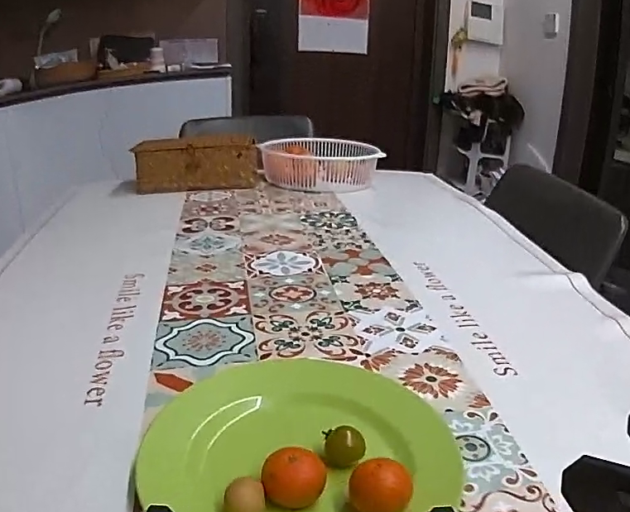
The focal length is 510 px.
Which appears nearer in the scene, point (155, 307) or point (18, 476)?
point (18, 476)

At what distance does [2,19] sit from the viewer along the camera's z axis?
1.771m

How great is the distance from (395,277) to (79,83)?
5.566ft

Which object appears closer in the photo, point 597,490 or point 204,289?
point 597,490

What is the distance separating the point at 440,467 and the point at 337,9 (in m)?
2.363

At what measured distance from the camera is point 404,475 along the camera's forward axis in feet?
0.924

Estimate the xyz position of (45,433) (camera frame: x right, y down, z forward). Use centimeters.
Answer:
(-21.6, 13.0, 34.6)

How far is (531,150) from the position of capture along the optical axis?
2057 millimetres

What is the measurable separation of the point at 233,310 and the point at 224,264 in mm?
131

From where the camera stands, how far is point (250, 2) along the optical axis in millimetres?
2171

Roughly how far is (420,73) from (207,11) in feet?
3.427

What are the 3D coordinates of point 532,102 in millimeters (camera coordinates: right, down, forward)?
(927, -713, 2019)

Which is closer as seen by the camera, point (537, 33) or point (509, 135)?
point (537, 33)

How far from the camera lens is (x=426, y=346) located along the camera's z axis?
0.490m

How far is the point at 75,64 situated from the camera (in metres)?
1.807

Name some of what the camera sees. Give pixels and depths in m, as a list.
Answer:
- small green fruit (345, 446): 0.317 m
- wicker box (194, 163): 1.014 m
- patterned runner (281, 289): 0.595 m
- white basket (320, 163): 1.015 m
- small brown fruit (244, 500): 0.267 m

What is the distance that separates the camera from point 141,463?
296 mm

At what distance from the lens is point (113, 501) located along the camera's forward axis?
11.34 inches
